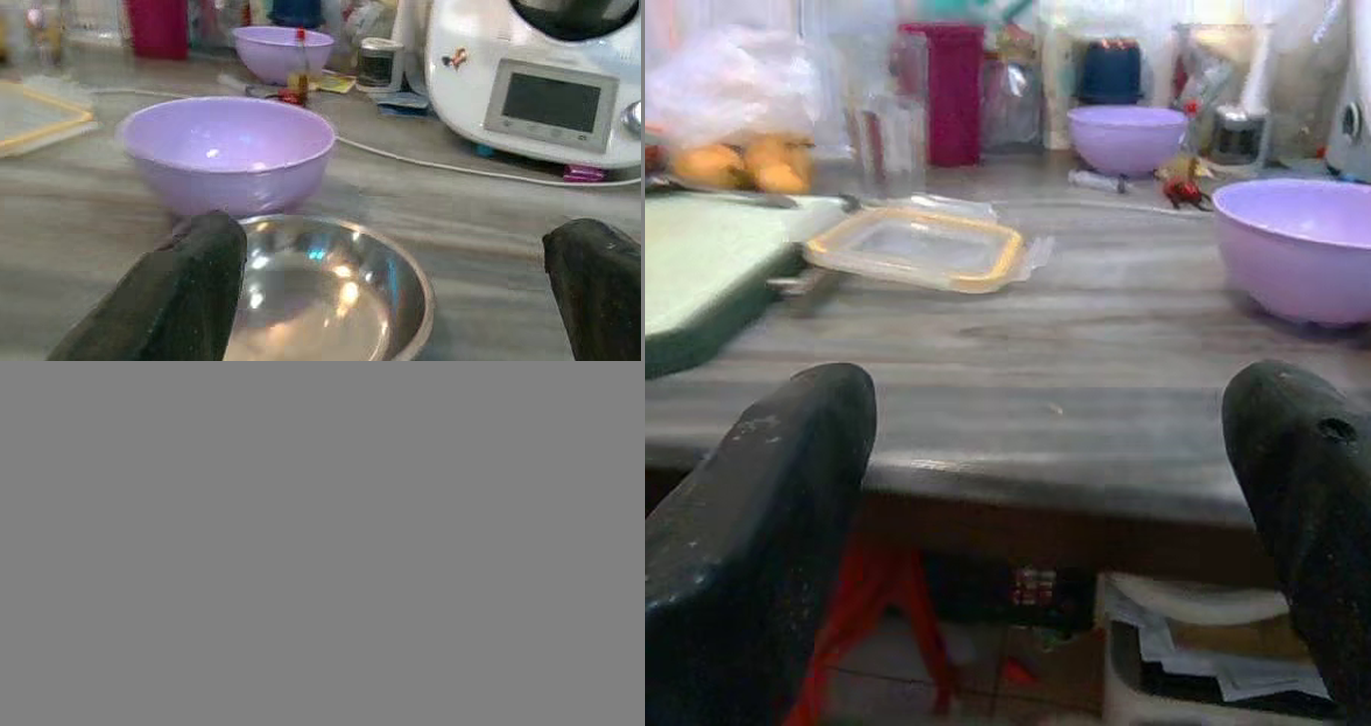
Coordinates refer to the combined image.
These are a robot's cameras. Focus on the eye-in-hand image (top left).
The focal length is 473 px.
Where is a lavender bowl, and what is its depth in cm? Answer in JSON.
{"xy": [227, 150], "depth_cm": 36.0}
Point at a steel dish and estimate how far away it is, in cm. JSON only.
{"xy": [318, 309], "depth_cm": 24.9}
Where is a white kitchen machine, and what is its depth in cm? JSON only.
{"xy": [563, 45], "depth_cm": 48.6}
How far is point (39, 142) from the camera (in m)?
0.41
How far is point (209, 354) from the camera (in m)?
0.08
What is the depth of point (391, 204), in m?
0.38
